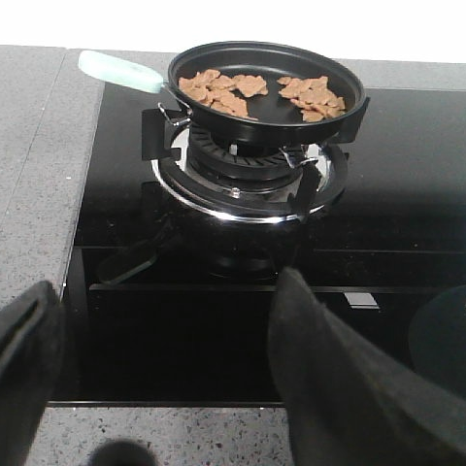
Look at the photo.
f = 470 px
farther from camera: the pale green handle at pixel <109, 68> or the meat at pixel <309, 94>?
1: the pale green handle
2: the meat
2: the meat

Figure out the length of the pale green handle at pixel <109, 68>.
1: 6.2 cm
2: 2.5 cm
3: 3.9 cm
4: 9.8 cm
1: 6.2 cm

